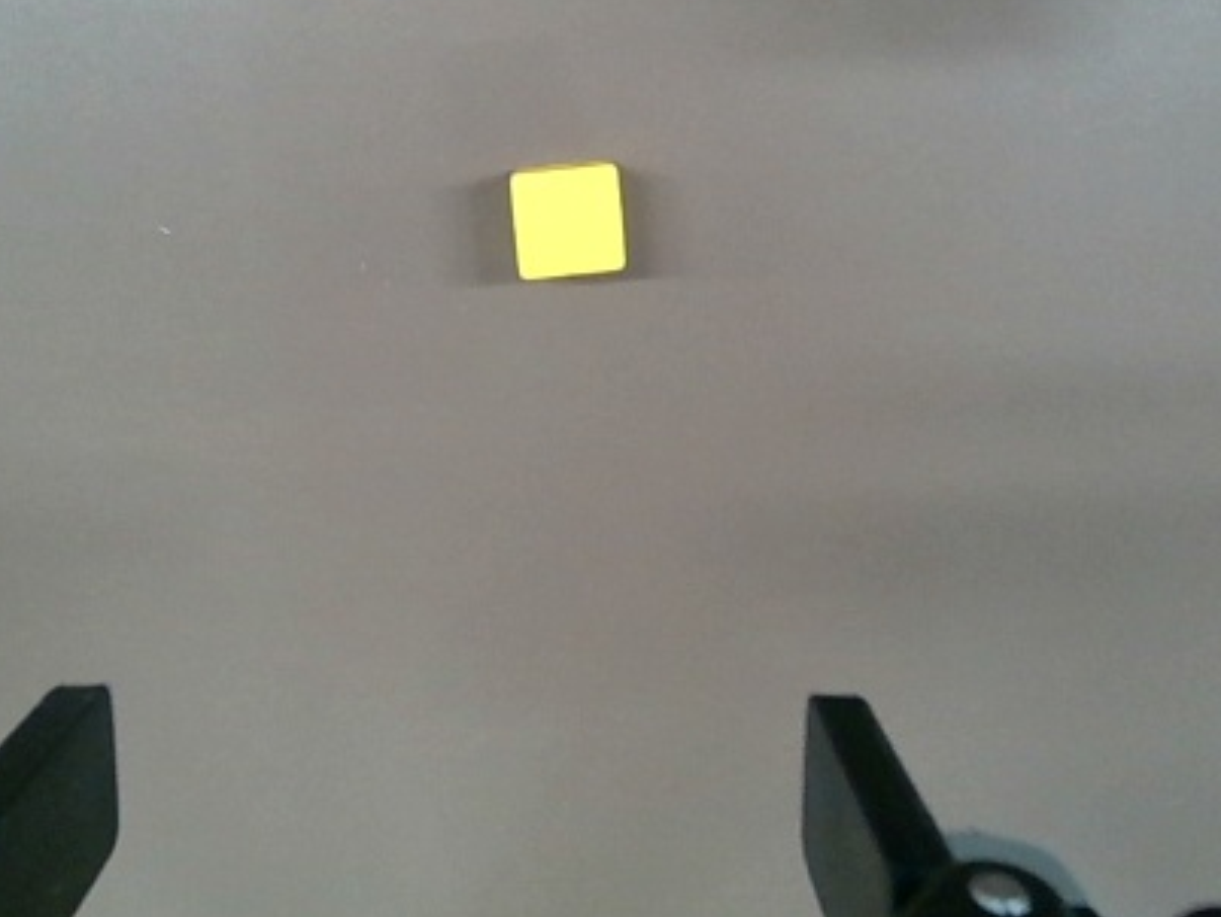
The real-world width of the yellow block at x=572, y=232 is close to 4.9 centimeters.
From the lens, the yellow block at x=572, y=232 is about 54.2 centimeters away.
